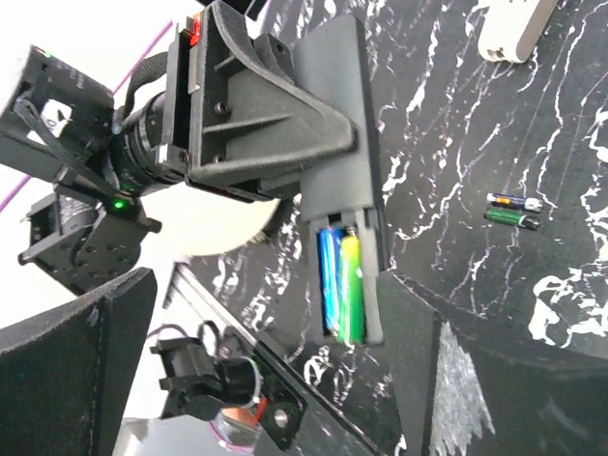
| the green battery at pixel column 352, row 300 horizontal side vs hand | right |
